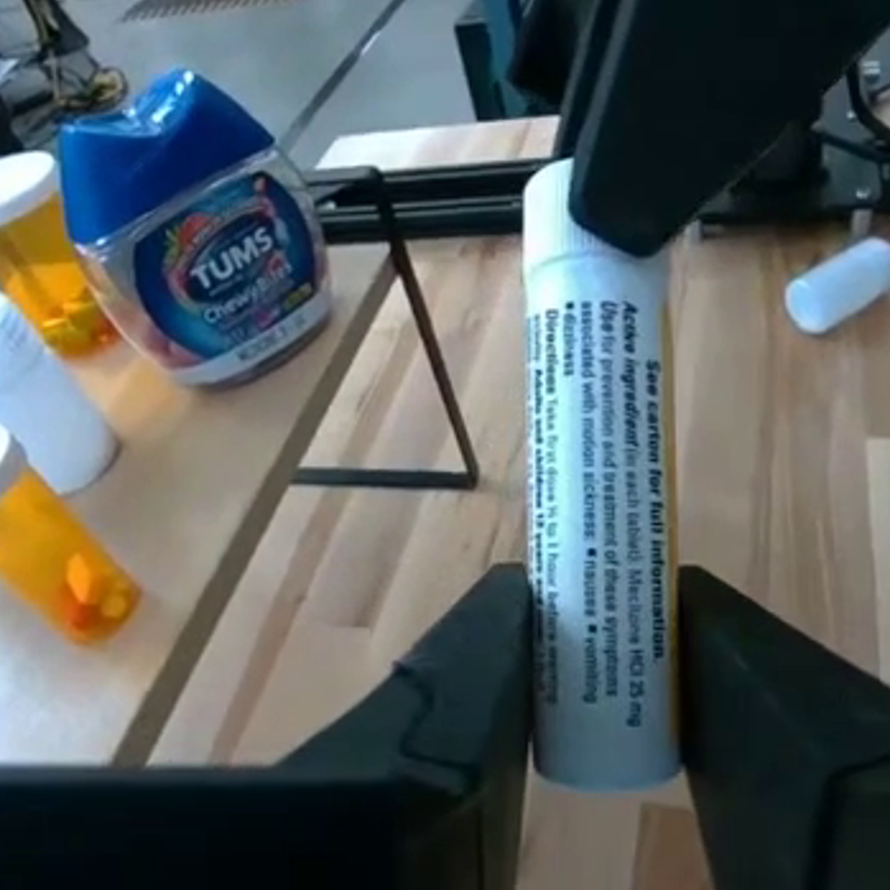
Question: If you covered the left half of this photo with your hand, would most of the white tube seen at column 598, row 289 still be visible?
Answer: yes

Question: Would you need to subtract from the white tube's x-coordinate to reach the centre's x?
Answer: yes

